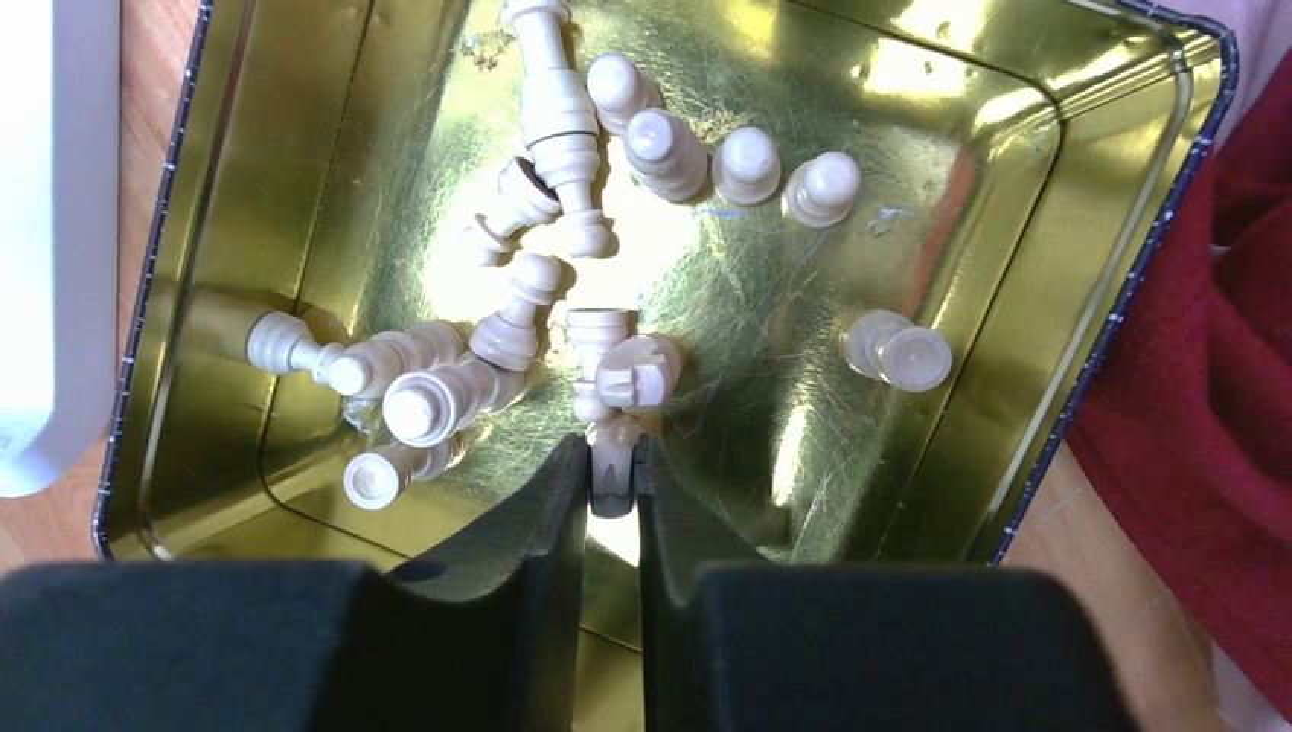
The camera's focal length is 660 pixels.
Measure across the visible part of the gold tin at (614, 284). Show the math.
Actual size ≈ 17.9 cm
Endpoints: (145, 284), (1122, 284)
Size in pixels = 1122 - 145 = 977 px
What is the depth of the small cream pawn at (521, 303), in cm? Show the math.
Actual size ≈ 2.8 cm
Endpoints: (495, 363), (543, 254)
Size in pixels = √((543 - 495)² + (363 - 254)²) = 119 px
Depth = focal length · actual size / size in pixels = 660 · 2.8 / 119 = 15.5 cm
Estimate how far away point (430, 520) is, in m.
0.185
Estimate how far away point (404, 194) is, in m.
0.173
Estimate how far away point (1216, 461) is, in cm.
10.2
